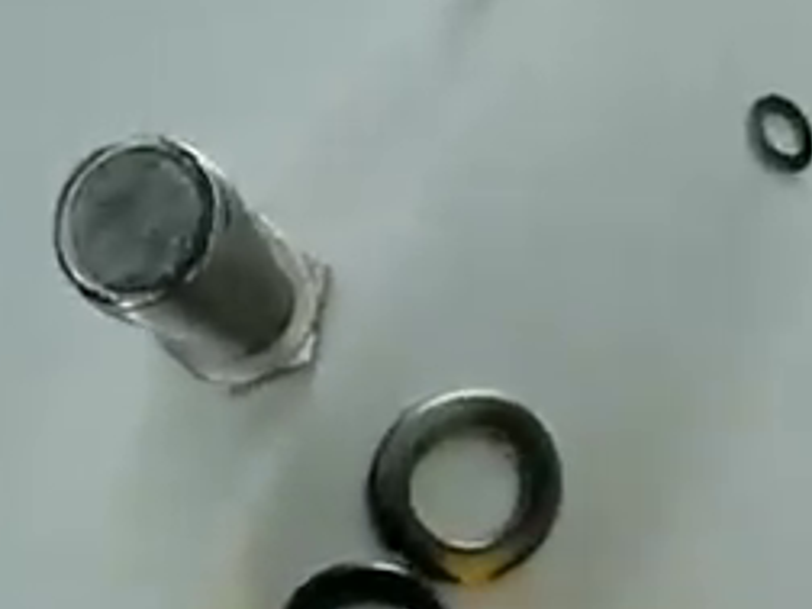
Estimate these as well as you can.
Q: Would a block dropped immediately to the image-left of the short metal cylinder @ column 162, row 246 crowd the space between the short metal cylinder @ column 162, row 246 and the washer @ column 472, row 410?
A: No
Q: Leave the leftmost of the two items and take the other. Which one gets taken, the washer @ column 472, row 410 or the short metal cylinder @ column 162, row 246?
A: The washer
